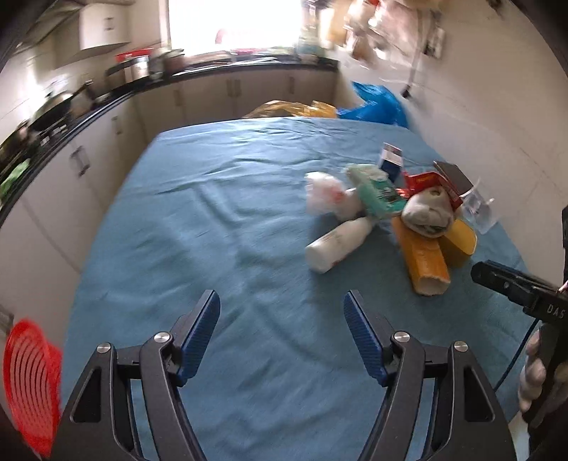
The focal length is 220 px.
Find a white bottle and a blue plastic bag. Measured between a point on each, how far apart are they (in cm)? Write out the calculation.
White bottle: pixel (336, 245), depth ≈ 19.6 cm
Blue plastic bag: pixel (376, 103), depth ≈ 69.5 cm
Gap across the image ≈ 62.9 cm
Depth gap = 69.5 − 19.6 = 49.9 cm
Straight-line distance = √(gap across the image² + depth gap²) = √(62.9² + 49.9²) = 80.3 cm
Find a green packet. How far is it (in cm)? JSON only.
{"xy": [380, 193], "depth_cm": 21.0}
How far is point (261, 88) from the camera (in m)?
1.212
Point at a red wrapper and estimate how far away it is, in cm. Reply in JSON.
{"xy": [426, 181], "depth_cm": 18.0}
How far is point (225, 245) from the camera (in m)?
0.225
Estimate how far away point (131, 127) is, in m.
1.069
